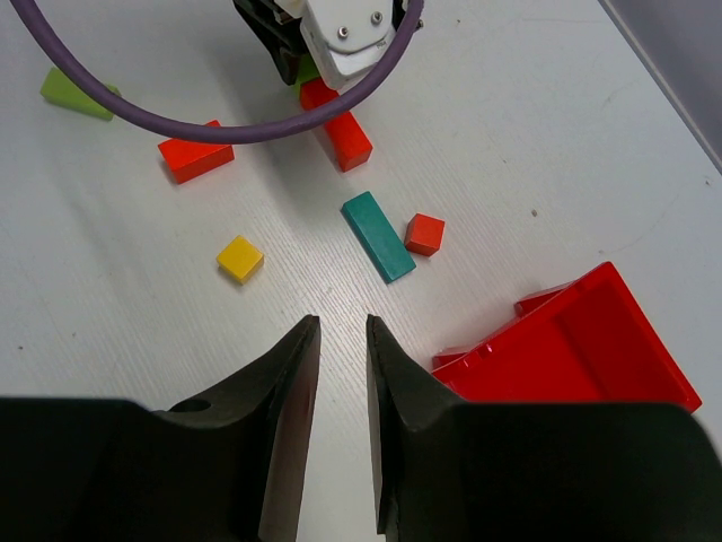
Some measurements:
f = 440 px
Will a move to the left bring the gripper farther from the red block near 188,158? no
In the photo, is the teal block near 362,211 right or left of the red block near 188,158? right
